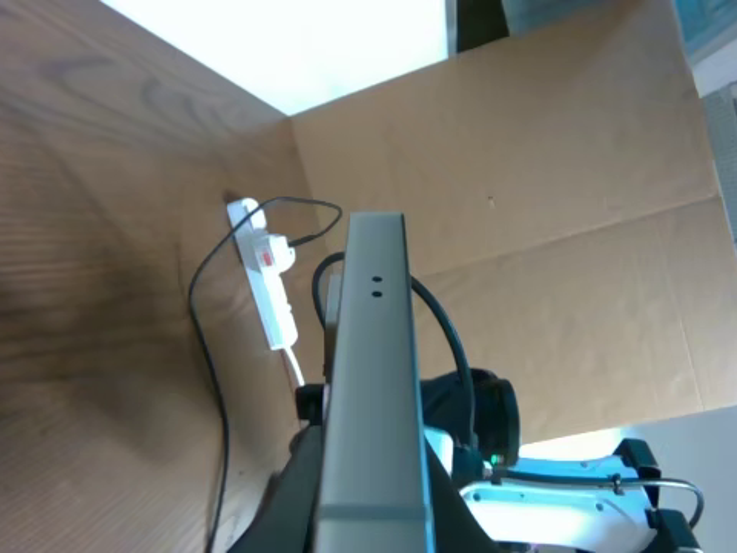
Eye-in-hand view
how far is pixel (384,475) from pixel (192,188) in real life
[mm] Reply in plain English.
Estimated: 582mm.
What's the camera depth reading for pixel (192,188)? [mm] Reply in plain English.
Somewhere near 595mm.
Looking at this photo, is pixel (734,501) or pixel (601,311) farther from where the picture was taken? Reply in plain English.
Pixel (734,501) sits farther back.
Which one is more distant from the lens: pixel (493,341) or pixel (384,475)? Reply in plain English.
The more distant is pixel (493,341).
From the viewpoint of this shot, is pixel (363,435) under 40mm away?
no
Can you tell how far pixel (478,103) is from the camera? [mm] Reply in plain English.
999mm, roughly.
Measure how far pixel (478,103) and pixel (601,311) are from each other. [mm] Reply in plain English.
It's about 481mm.
